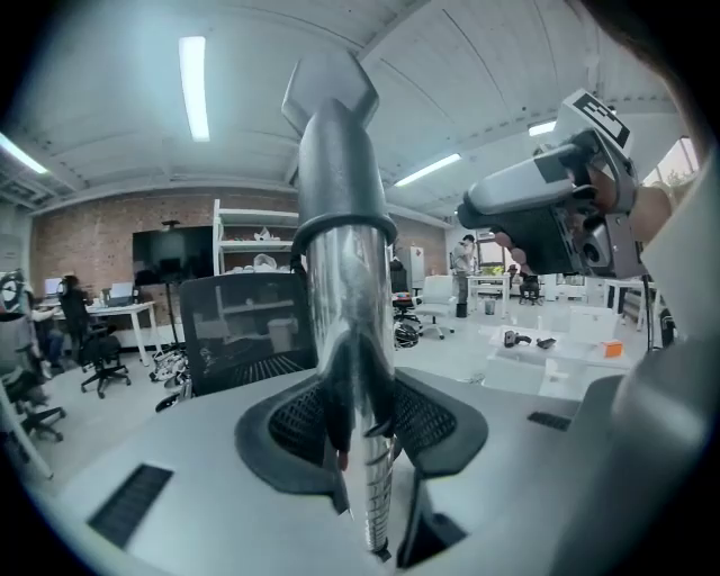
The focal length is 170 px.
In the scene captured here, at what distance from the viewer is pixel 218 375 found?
447 mm

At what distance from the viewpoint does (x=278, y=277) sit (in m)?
0.730

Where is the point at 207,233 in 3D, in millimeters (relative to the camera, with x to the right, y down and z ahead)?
(-2163, -757, 1922)

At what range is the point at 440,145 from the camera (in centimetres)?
228.6

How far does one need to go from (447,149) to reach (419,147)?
526mm

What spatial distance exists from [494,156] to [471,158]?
47.5cm

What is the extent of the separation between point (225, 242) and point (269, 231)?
3.467ft

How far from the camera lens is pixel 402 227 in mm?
4936

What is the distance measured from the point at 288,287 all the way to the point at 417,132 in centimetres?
296.2

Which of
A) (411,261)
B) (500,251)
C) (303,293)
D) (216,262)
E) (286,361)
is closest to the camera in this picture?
(286,361)

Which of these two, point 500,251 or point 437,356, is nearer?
point 437,356

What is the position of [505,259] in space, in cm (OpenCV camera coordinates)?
(579.7, -106.5, 550.6)

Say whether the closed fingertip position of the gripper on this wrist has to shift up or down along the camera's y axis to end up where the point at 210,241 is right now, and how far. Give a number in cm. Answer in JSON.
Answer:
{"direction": "up", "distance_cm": 69.9}

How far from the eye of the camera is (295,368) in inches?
25.18

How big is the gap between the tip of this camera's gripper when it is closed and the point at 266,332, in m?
0.650

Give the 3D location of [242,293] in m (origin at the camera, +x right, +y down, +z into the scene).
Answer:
(-0.469, 0.028, 0.614)

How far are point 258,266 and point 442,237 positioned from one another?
658.2 cm

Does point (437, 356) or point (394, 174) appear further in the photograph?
point (394, 174)

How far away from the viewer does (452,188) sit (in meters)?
3.843

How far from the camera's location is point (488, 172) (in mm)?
2872

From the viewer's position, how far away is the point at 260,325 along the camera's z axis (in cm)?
61.8

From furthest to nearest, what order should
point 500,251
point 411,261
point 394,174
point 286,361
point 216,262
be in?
1. point 500,251
2. point 411,261
3. point 394,174
4. point 216,262
5. point 286,361

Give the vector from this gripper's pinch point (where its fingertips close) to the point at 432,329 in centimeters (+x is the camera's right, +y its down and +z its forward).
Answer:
(131.1, 71.5, 276.7)

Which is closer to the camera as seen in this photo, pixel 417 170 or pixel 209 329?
pixel 209 329

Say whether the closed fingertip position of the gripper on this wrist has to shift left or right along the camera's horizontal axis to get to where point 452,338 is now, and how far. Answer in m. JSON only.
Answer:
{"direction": "right", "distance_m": 1.447}

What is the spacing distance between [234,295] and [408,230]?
5298 millimetres

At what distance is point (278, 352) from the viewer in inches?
24.56
